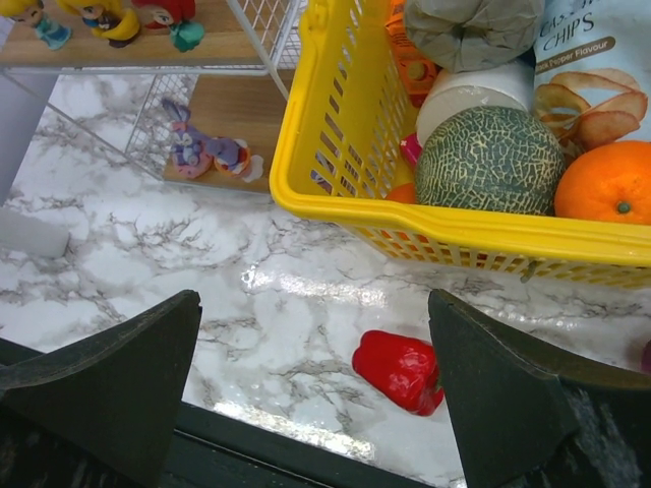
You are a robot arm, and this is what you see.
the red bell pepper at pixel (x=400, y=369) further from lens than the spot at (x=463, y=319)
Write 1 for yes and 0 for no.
1
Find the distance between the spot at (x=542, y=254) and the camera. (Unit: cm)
Somewhere near 21.0 cm.
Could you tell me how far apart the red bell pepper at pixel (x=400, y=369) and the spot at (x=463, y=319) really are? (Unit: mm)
Somewhere around 272 mm.
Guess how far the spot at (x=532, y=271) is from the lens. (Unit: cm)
Close to 34.2 cm.
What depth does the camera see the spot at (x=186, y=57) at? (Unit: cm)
That's 29.0 cm.
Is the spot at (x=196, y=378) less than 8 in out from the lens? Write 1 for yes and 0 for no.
0
